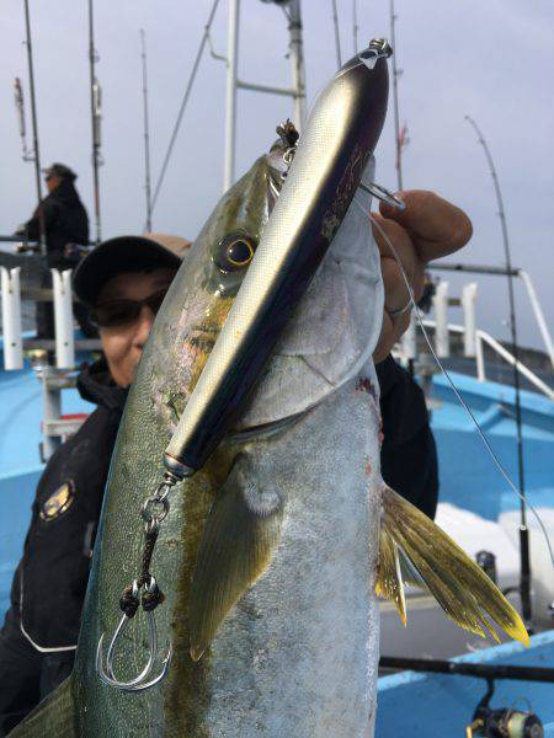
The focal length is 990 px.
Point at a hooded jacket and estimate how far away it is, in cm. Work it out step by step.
Position in the image: (67, 522)
Edge pixels: (37, 650), (104, 362)
Apparent size = √((104 - 37)² + (650 - 362)²) = 296 px
Real size ≈ 46.5 cm
Distance from the camera = focal length · real size / apparent size = 990 · 46.5 / 296 = 155.5 cm
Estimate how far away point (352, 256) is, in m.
1.04
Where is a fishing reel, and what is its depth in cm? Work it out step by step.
Position in the image: (505, 725)
Edge pixels: (468, 726), (542, 725)
Apparent size = √((542 - 468)² + (726 - 725)²) = 74 px
Real size ≈ 11.6 cm
Distance from the camera = focal length · real size / apparent size = 990 · 11.6 / 74 = 155.2 cm
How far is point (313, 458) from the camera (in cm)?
104.5
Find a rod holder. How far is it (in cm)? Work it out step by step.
Position in the image: (63, 319)
Edge pixels: (60, 272), (65, 368)
Apparent size = √((65 - 60)² + (368 - 272)²) = 96 px
Real size ≈ 25.7 cm
Distance from the camera = focal length · real size / apparent size = 990 · 25.7 / 96 = 265.0 cm
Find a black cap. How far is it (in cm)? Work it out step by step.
Position in the image: (126, 261)
Edge pixels: (73, 282), (186, 239)
Apparent size = √((186 - 73)² + (282 - 239)²) = 121 px
Real size ≈ 19.9 cm
Distance from the camera = focal length · real size / apparent size = 990 · 19.9 / 121 = 162.8 cm
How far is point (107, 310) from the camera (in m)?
1.66
